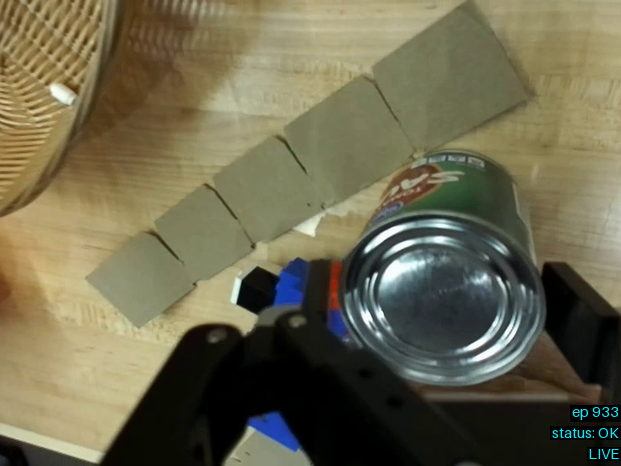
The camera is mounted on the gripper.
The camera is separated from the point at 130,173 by 27.1 cm.
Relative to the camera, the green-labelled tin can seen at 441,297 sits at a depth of 15.1 cm.
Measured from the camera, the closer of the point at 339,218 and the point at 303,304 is the point at 303,304.
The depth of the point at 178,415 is 8.9 cm.
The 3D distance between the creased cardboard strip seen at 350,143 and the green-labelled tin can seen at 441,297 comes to 9.2 cm.
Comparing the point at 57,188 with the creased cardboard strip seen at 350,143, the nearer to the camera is the creased cardboard strip seen at 350,143.
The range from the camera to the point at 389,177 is 21.7 cm.
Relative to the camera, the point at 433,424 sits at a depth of 7.5 cm.
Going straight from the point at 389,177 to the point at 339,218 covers 3.5 cm.
